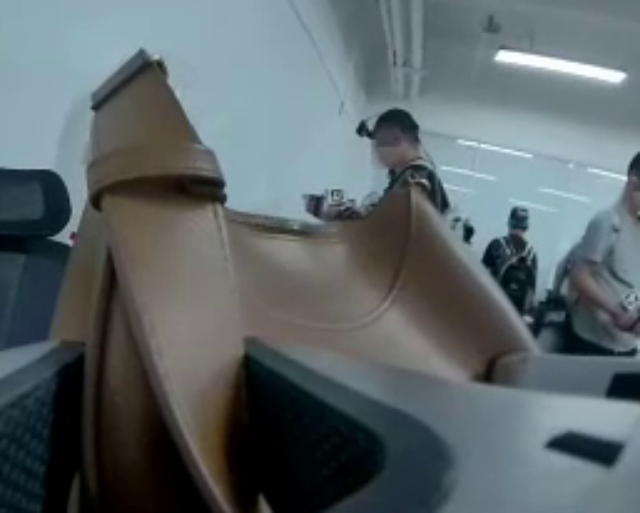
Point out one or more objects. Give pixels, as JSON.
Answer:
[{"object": "tan leather", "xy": [163, 359]}]

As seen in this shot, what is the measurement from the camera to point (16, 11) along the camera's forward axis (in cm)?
46.5

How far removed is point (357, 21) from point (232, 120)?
2313 millimetres

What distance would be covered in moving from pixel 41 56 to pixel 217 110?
0.823 m

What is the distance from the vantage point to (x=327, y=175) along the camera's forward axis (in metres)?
3.347

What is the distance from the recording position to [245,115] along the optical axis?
158.8 centimetres

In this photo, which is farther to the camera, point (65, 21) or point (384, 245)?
point (65, 21)

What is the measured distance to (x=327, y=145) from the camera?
3.104 metres

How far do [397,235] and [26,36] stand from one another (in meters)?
0.795

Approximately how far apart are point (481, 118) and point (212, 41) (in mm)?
3901

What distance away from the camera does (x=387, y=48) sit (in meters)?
3.300

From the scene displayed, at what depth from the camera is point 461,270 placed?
259mm

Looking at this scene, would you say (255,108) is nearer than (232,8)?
No

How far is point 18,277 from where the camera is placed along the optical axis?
1.821 ft

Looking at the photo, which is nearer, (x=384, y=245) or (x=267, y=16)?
(x=384, y=245)

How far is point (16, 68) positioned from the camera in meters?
0.521

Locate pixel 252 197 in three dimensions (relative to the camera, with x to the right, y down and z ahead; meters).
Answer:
(-0.333, -0.294, 1.938)

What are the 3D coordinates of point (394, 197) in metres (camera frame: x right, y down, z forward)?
(0.051, -0.038, 0.269)
